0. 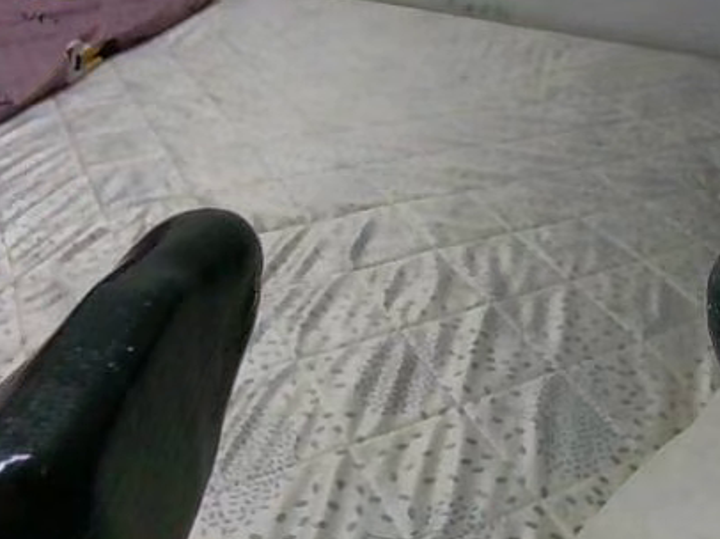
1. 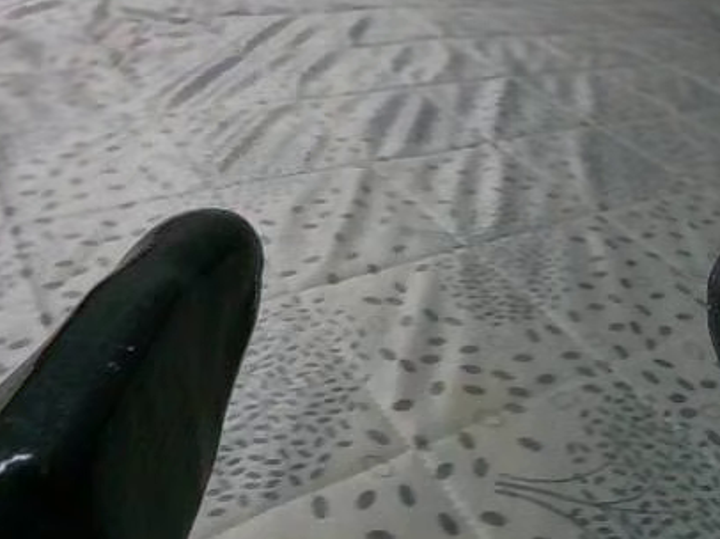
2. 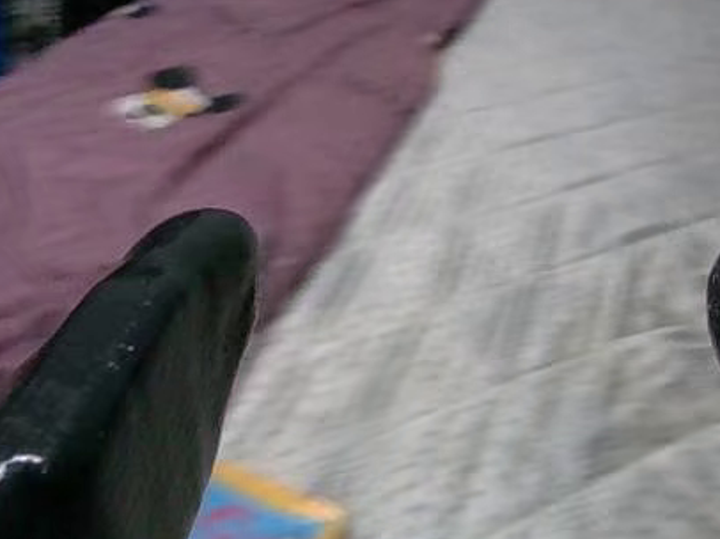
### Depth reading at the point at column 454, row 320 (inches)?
22.4

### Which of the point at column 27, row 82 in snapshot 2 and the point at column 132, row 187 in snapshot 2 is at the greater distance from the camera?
point at column 27, row 82 in snapshot 2

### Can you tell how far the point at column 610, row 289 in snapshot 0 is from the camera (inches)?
27.7

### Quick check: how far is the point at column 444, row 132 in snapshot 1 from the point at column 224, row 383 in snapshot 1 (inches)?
16.7

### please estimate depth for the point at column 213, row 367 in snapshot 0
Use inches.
3.5

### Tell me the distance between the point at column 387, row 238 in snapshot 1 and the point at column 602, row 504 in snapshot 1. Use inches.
7.0

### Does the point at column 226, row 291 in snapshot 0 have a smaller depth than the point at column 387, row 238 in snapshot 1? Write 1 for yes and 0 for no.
1

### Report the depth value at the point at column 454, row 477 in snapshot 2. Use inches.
18.2

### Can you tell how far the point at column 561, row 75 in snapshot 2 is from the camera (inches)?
35.6

